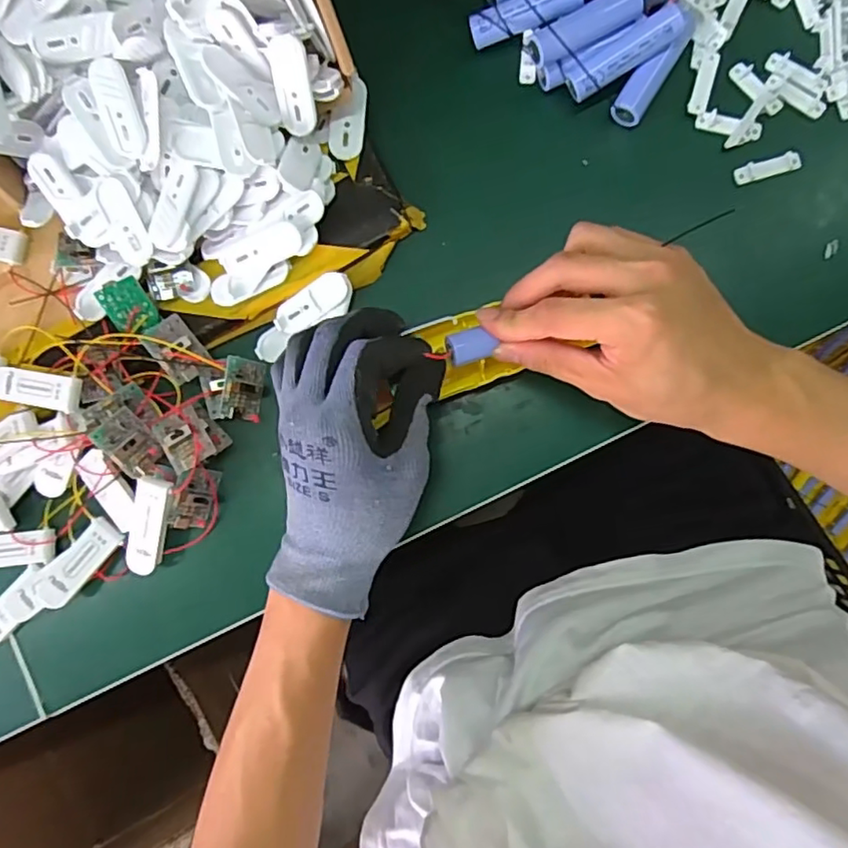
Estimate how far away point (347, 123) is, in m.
0.349
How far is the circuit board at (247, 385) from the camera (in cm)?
36.1
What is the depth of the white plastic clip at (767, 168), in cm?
35.4
